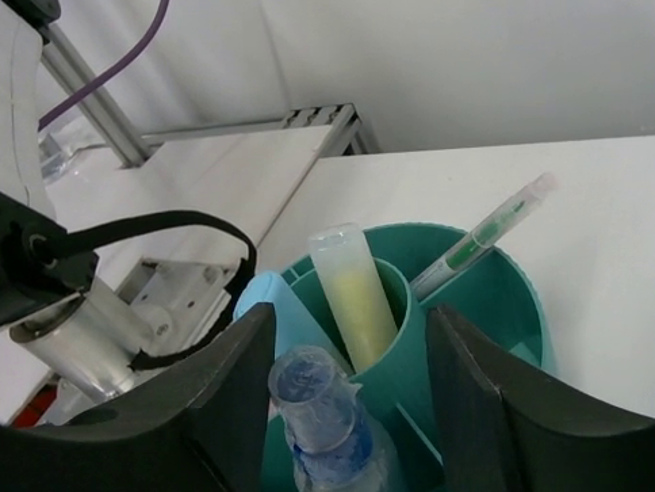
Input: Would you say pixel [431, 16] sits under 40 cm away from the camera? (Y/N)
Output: N.
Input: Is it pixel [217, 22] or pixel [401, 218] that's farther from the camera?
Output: pixel [217, 22]
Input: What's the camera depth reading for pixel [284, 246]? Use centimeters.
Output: 45.5
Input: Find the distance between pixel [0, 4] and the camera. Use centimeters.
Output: 41.8
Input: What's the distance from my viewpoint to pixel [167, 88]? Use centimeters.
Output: 73.7
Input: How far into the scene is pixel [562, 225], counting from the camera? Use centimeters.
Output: 34.1
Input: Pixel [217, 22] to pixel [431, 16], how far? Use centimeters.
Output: 25.9
